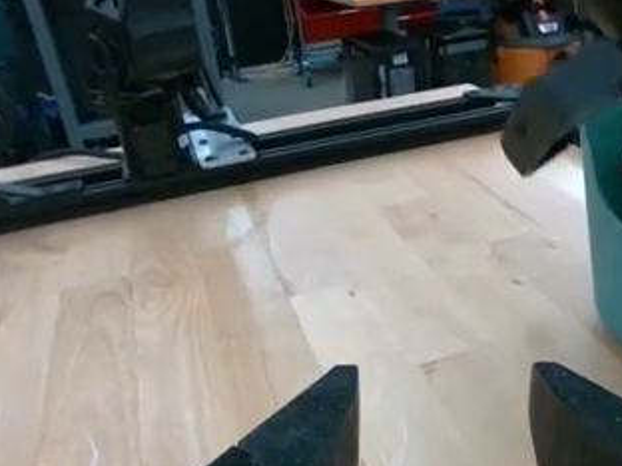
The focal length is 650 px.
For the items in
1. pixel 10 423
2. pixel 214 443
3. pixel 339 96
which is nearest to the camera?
pixel 214 443

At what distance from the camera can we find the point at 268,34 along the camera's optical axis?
14.222 ft

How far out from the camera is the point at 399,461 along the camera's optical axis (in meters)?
0.27

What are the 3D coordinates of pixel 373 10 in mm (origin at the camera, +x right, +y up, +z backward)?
(300, 1026, -3045)

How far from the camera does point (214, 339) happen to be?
0.37m

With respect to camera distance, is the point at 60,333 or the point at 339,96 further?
the point at 339,96

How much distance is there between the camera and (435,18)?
2933 millimetres

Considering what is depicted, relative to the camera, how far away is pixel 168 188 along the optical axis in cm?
56.8

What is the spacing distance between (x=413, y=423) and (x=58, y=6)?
2560 millimetres

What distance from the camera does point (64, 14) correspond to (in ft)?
8.23

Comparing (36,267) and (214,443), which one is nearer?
(214,443)

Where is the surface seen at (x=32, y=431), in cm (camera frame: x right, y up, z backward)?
(-13.4, -9.6, -32.1)

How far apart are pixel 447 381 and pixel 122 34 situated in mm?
356

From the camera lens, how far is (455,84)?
9.327ft

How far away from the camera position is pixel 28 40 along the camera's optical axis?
8.115 feet

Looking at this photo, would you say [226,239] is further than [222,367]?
Yes

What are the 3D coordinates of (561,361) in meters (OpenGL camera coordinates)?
(0.125, -0.064, -0.307)

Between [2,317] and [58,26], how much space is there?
2.34 meters

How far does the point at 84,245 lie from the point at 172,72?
0.505 feet

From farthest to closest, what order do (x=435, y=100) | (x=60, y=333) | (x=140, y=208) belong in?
(x=435, y=100), (x=140, y=208), (x=60, y=333)

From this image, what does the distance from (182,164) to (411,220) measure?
0.22 m

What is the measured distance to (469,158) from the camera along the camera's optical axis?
56.6 centimetres

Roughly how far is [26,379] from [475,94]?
499 millimetres
